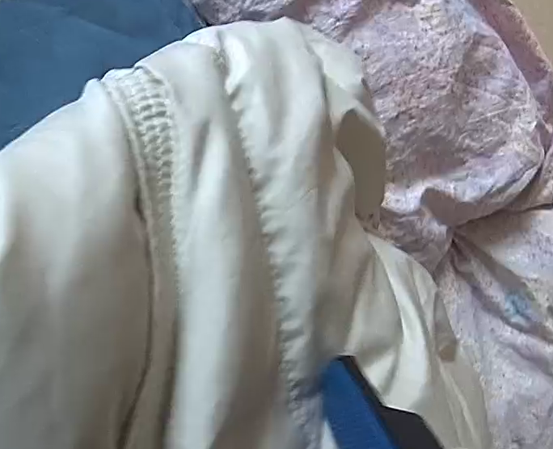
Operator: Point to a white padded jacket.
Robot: (137, 358)
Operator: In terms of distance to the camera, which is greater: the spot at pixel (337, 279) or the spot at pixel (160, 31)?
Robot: The spot at pixel (160, 31)
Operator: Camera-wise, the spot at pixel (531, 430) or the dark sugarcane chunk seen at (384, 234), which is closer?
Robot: I can't tell, because I don't see any dark sugarcane chunk.
